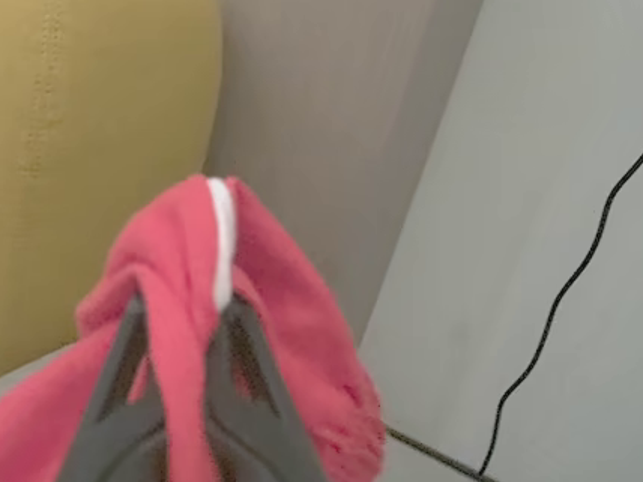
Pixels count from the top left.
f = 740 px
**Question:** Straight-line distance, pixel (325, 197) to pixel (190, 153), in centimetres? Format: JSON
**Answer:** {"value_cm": 15.7}

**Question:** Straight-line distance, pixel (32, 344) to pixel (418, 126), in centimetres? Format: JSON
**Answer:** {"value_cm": 50.8}

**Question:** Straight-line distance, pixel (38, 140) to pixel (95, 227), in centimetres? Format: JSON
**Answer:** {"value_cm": 11.5}

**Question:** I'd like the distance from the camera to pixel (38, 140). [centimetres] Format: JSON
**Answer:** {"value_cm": 56.8}

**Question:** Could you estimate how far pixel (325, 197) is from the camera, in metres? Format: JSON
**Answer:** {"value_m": 0.816}

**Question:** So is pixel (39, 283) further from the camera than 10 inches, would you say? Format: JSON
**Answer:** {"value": true}

